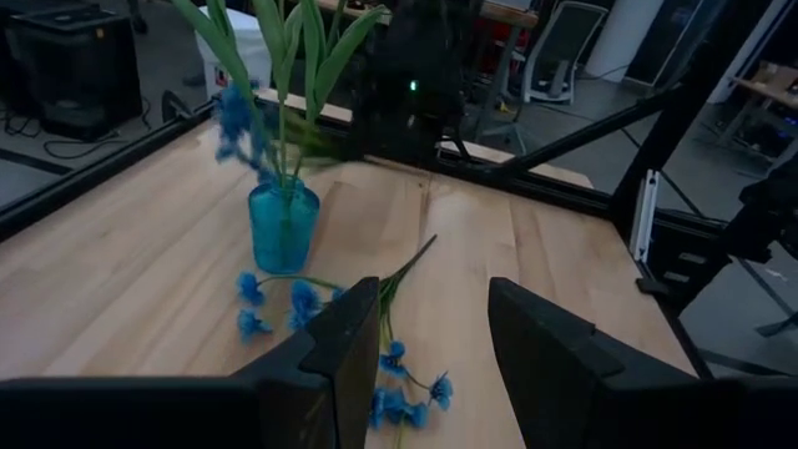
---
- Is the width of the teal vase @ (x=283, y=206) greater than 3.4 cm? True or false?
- true
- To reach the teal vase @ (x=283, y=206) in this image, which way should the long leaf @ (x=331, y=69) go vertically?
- down
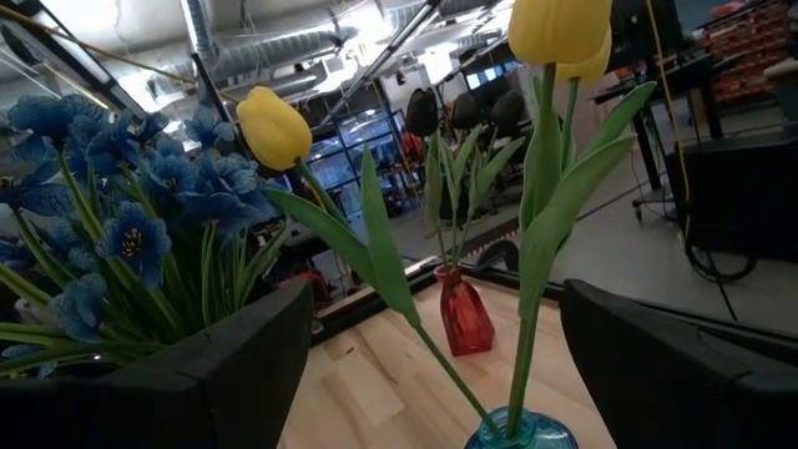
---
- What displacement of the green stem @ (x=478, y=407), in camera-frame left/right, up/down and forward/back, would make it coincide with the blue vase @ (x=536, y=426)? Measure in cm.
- 3.3 cm to the right, 1.0 cm down, 0.2 cm back
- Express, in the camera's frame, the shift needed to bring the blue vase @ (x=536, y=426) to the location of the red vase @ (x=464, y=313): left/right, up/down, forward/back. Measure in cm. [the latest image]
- 0.0 cm to the left, 0.6 cm up, 27.2 cm forward
